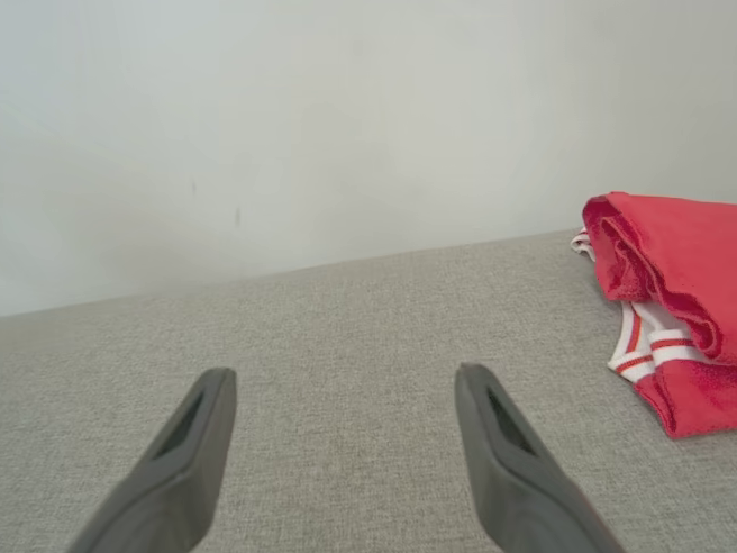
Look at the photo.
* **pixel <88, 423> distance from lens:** 25.7 cm
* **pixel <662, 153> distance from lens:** 51.8 cm
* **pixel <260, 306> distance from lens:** 35.0 cm
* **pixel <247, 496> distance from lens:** 20.1 cm
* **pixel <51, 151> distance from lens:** 52.5 cm
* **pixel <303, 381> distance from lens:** 26.1 cm
